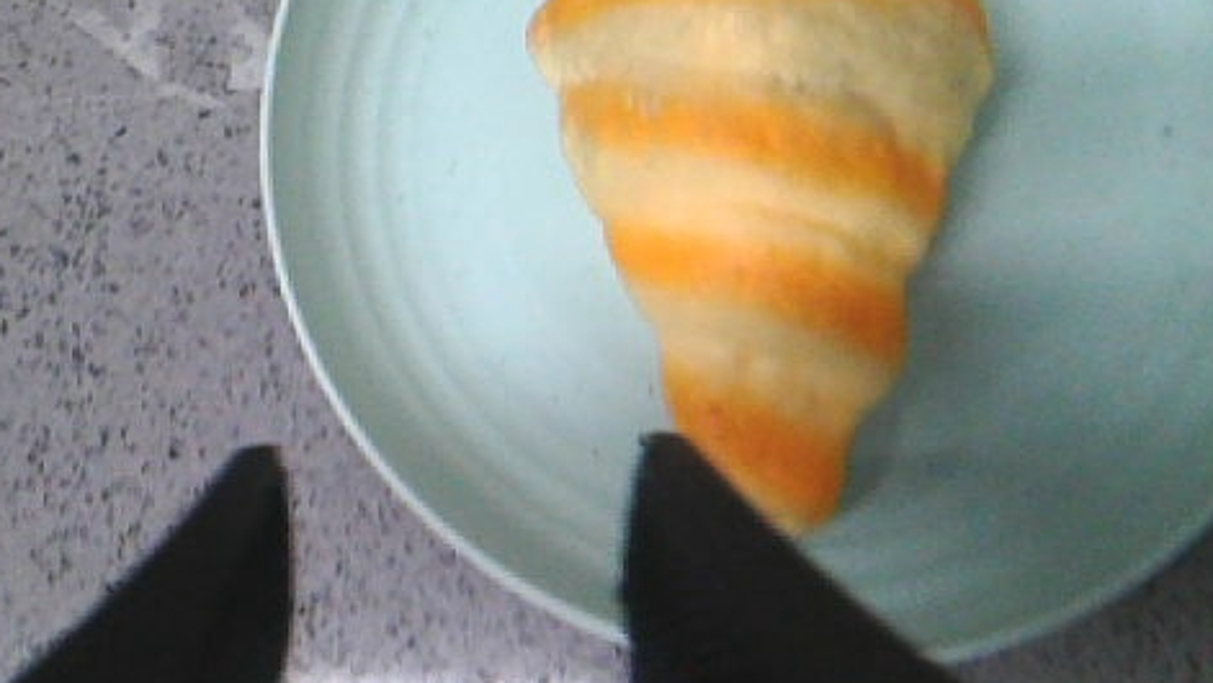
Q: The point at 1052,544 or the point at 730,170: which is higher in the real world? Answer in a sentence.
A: The point at 730,170 is higher.
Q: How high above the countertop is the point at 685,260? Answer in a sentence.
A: Its height is 3.7 cm.
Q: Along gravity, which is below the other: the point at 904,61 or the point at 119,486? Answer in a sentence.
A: It's the point at 119,486.
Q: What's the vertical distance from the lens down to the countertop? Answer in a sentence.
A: The camera is at 25.9 cm.
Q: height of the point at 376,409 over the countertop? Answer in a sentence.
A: It's 2.1 cm up.
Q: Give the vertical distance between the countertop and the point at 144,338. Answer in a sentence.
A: It's 0.0 cm up.
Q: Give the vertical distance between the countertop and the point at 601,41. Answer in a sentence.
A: It's 4.3 cm up.
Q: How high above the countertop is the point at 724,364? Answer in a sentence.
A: It's 3.1 cm up.
